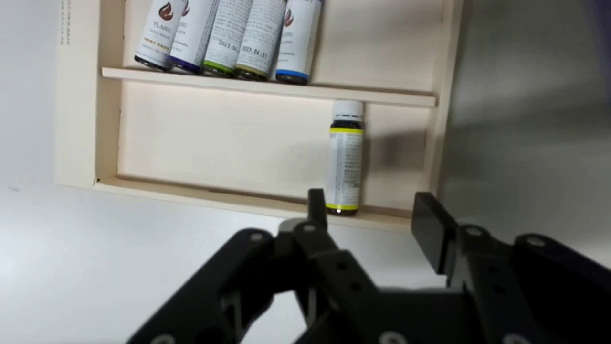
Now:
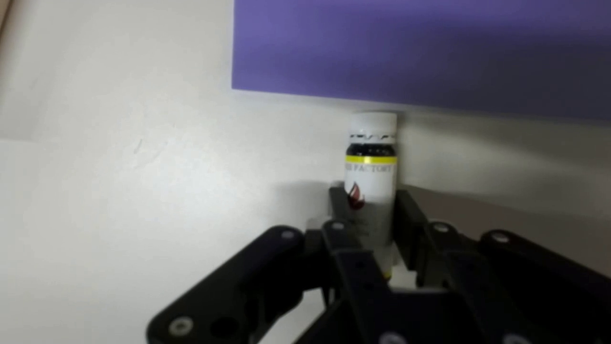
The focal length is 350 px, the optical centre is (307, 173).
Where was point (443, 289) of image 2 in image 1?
on the gripper
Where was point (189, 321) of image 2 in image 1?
on the gripper
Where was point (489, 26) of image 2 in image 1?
out of view
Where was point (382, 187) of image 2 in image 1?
moved
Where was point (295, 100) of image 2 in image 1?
out of view
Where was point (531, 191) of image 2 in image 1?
out of view
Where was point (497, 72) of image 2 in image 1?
out of view
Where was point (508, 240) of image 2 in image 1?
on the gripper
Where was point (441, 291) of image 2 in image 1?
on the gripper
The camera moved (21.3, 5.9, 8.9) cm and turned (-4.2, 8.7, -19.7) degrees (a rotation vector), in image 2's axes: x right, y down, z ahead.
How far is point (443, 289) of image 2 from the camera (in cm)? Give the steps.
Same point in image 1: it moves with the camera, so can't triangulate
Estimated depth ≈ 10.1 cm
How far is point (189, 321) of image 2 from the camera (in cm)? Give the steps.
Same point in image 1: it moves with the camera, so can't triangulate
Estimated depth ≈ 8.2 cm
